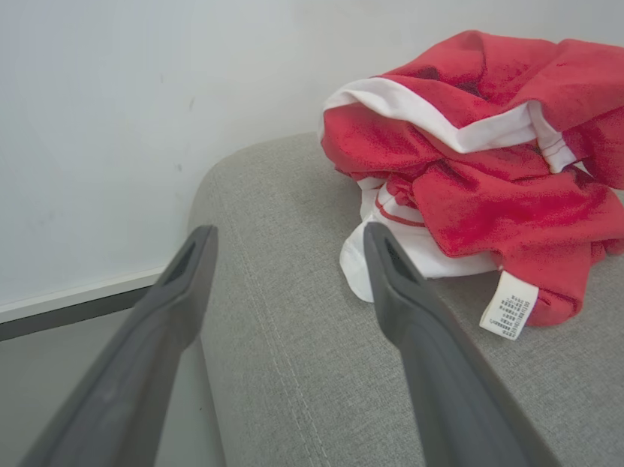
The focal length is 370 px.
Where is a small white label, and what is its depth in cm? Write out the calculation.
Pixel: (507, 306)
Edges: (497, 333), (522, 281)
Size in the image = √((522 − 497)² + (333 − 281)²) = 58 px
Real size ≈ 2.7 cm
Depth = focal length × real size ÷ size in the image = 370 × 2.7 ÷ 58 = 17.2 cm
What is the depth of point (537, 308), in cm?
17.6
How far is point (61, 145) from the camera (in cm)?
43.2
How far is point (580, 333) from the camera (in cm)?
18.8
